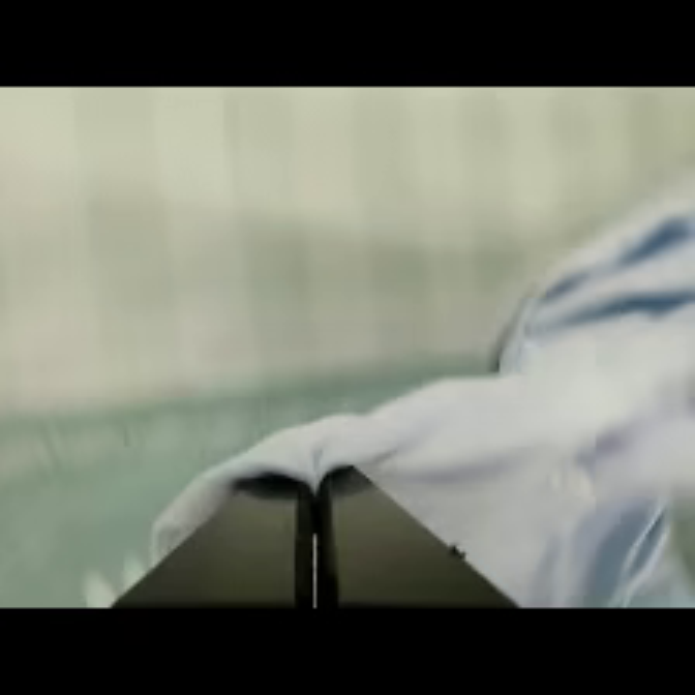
* **camera depth of the surface at (212, 119) (inches):** 15
* **the surface at (94, 460) observed depth (inches):** 14
* **the surface at (302, 243) to the surface at (26, 193) straight line (inches):** 6
* **lens-to-surface at (162, 234) distance (inches):** 14
